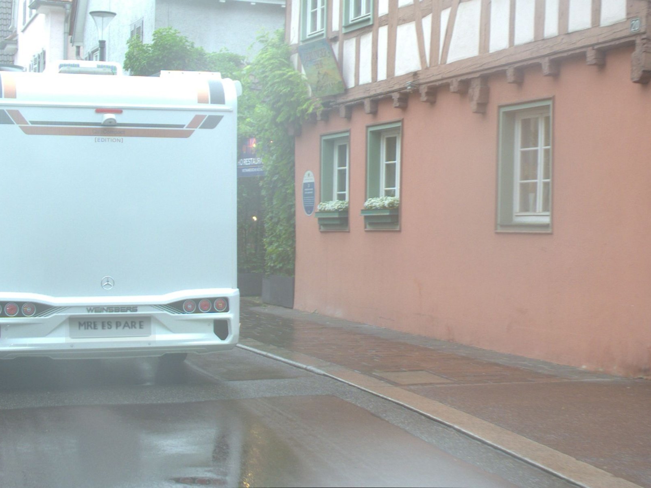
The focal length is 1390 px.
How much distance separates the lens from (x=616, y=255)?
12705mm

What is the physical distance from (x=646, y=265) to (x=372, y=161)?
6.14m

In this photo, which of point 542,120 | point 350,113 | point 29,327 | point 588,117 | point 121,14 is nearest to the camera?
point 29,327

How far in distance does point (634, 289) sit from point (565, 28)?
2.64 m

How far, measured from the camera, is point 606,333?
12.8 meters

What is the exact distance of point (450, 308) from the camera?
621 inches

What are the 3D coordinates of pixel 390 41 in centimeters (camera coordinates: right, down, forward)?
(80, -247, 1709)

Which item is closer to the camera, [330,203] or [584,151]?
[584,151]

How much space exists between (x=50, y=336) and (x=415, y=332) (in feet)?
21.3

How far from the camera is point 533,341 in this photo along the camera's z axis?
14.1 metres

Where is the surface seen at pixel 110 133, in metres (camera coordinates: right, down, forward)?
(-1.72, -0.88, 11.17)

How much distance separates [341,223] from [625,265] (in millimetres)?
6695

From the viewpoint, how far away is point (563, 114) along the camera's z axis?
13755 millimetres

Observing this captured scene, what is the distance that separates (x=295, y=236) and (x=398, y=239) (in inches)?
149

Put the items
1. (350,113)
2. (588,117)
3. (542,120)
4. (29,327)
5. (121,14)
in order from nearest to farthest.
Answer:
(29,327), (588,117), (542,120), (350,113), (121,14)

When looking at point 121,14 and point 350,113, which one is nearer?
point 350,113

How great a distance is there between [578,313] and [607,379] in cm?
98

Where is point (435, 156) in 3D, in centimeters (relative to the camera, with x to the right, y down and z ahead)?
(129, -102, 1623)

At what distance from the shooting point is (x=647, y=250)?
40.2ft

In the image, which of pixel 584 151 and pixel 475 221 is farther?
pixel 475 221

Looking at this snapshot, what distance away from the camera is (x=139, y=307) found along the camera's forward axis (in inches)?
442

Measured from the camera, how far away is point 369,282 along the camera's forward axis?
1810cm

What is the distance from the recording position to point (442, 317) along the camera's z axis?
15927 millimetres
